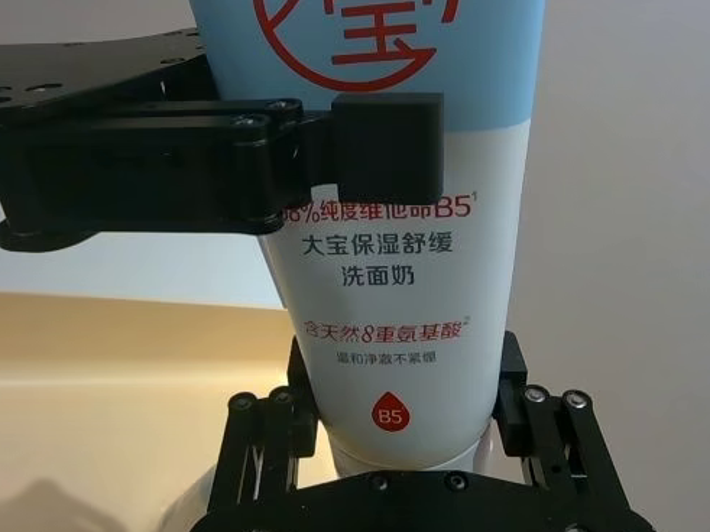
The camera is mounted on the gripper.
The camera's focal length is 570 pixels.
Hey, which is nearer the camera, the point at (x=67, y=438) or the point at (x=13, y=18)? the point at (x=67, y=438)
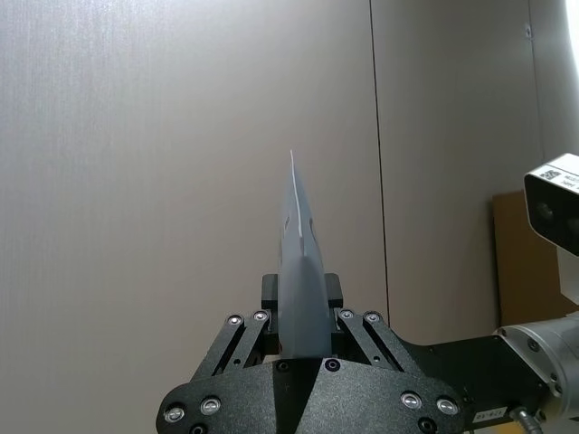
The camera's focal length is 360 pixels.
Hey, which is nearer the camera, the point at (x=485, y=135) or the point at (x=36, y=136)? the point at (x=36, y=136)
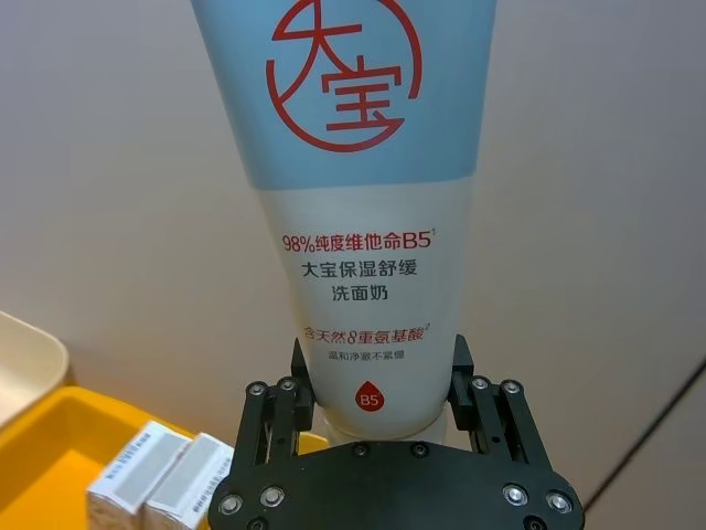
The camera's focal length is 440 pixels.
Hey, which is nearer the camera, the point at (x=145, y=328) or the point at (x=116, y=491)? the point at (x=116, y=491)
